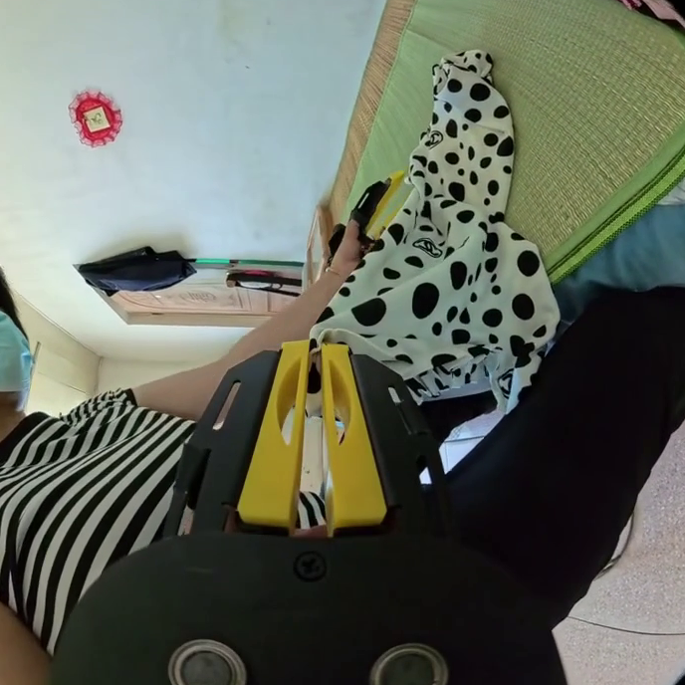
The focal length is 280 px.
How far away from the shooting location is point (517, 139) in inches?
11.17

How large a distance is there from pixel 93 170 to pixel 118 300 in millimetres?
1660

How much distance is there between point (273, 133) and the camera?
42.20 inches

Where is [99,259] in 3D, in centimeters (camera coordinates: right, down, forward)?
(-187.1, -67.1, 160.0)

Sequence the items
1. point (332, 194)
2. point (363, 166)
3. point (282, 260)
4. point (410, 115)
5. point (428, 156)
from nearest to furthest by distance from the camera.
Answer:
point (428, 156), point (410, 115), point (363, 166), point (332, 194), point (282, 260)

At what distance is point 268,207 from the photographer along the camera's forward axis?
149.9 cm

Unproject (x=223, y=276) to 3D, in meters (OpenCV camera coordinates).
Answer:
(-0.922, -0.524, 2.027)

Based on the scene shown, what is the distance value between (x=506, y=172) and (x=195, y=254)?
200.0 centimetres

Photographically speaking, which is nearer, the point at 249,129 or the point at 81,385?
the point at 249,129

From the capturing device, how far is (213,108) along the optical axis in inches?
35.00

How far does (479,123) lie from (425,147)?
12.1cm

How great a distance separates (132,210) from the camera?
4.292 ft

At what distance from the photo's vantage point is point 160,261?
1.667 m

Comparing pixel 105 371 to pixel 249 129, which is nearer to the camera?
pixel 249 129

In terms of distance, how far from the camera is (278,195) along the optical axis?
56.02 inches

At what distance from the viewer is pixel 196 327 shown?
2848 mm

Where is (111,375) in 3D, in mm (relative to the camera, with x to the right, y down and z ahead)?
(-3540, 500, 3356)

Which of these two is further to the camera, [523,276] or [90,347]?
[90,347]

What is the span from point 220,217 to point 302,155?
65.5 centimetres

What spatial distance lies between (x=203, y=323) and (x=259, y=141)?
2.226m

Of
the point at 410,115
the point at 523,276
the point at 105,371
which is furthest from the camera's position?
the point at 105,371

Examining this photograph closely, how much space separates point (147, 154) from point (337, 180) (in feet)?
3.283

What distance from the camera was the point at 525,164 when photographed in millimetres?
282
